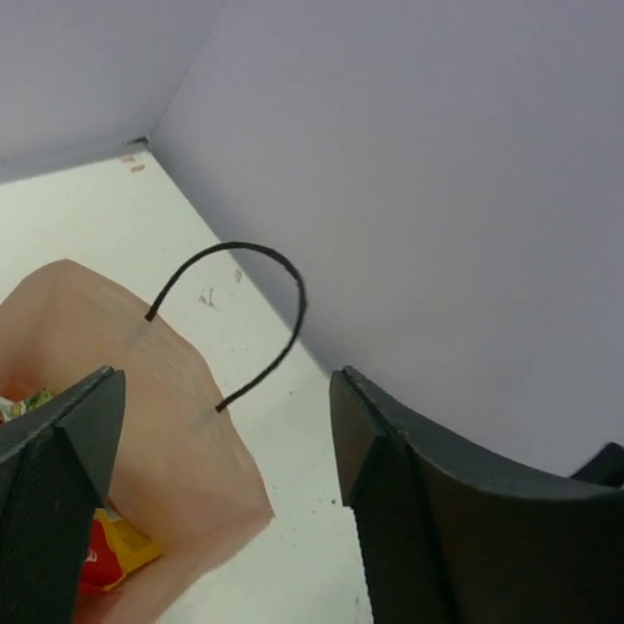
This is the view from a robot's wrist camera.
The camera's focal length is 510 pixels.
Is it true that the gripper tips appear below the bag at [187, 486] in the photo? no
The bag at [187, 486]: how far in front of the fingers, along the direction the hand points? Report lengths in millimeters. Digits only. 73
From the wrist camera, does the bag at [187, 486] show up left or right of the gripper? left
